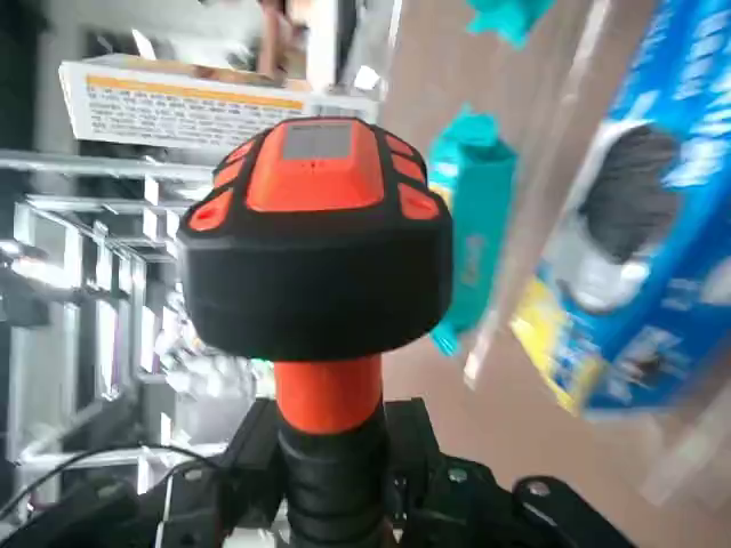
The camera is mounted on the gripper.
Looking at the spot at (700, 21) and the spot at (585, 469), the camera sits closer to the spot at (700, 21).
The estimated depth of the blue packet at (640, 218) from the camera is 6 inches.
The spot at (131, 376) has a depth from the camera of 195 inches.
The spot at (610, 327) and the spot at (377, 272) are 5 inches apart.
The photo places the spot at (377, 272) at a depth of 3 inches.
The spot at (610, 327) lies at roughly 7 inches from the camera.
